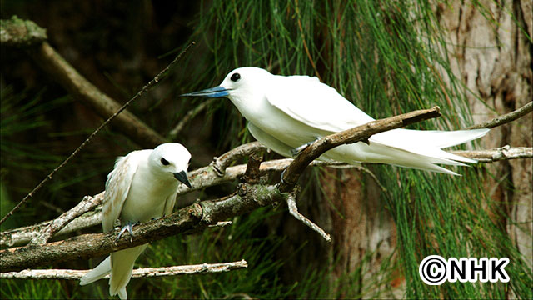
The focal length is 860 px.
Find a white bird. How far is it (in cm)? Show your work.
Position in the image: (324, 117)
Opposite edges: (184, 94), (474, 162)
Apparent size = √((474 − 184)² + (162 − 94)²) = 298 px
Actual size ≈ 29.0 cm
Depth = focal length × actual size ÷ apparent size = 860 × 29.0 ÷ 298 = 83.7 cm
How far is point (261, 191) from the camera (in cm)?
76.1
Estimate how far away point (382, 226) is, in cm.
122.0
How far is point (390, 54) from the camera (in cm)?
98.2
